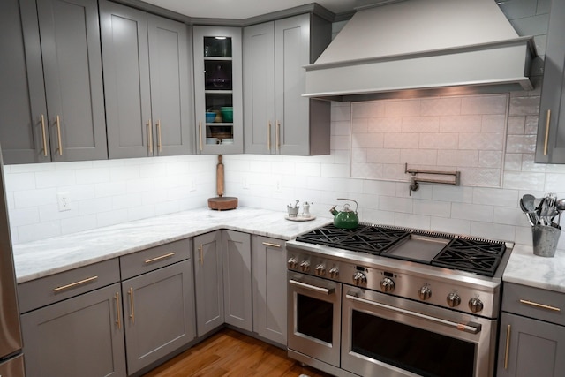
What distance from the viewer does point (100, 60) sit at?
2480mm

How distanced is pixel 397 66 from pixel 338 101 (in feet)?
2.73

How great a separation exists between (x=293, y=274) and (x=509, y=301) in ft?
4.09

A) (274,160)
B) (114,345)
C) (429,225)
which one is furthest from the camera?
(274,160)

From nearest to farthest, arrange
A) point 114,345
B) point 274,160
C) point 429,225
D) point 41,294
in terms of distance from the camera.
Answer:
1. point 41,294
2. point 114,345
3. point 429,225
4. point 274,160

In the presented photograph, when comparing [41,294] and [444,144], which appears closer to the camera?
[41,294]

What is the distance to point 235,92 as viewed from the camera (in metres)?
3.16

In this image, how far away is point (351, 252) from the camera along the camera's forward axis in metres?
2.37

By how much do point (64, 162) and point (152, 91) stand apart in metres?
0.77

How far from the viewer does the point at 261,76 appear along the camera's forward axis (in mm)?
3049

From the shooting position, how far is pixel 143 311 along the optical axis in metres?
2.47

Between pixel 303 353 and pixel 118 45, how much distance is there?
240 centimetres

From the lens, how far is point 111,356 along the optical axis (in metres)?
2.31

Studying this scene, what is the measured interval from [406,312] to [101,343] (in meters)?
1.75

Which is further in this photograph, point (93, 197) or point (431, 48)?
point (93, 197)

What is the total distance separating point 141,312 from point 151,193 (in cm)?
107

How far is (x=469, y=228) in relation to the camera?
8.51ft

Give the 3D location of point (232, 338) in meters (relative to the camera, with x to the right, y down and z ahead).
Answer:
(-0.39, 1.18, 3.06)

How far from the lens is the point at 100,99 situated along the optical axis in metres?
2.50

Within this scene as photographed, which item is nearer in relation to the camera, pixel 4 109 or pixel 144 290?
pixel 4 109

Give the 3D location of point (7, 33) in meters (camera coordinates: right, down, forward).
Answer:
(-1.44, -0.81, 2.04)

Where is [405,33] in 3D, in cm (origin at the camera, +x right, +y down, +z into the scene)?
(72, -90, 227)

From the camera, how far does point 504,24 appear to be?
201 cm
